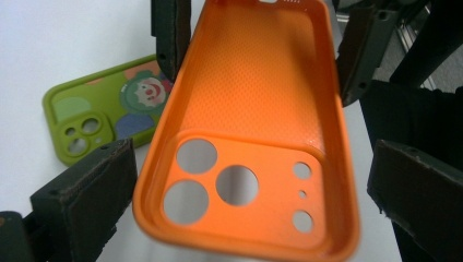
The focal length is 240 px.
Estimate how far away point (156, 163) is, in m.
0.08
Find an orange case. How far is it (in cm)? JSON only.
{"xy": [254, 102], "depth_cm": 10.1}
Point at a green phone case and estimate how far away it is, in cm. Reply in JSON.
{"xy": [103, 107], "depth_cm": 19.0}
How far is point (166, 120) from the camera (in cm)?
9.3
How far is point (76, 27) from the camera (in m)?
0.23
